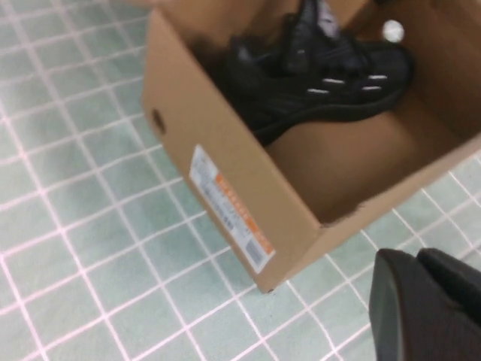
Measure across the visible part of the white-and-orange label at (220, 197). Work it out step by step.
Actual size ≈ 10.4 cm
Endpoints: (192, 157), (266, 263)
Size in pixels = √((266 - 192)² + (263 - 157)²) = 129 px
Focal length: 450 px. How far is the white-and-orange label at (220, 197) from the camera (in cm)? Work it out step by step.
Distance = focal length × actual size / size in pixels = 450 × 10.4 / 129 = 36.3 cm
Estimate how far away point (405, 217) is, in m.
0.436
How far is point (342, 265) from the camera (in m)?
0.399
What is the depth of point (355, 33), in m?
0.529
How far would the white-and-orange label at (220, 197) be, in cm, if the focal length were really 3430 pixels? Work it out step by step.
Distance = focal length × actual size / size in pixels = 3430 × 10.4 / 129 = 276.5 cm
